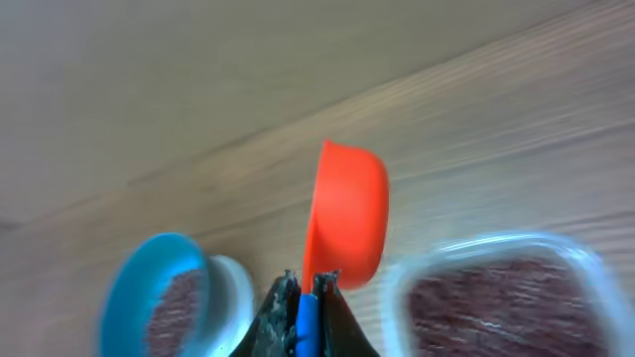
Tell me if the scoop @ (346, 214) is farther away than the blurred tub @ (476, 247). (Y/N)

N

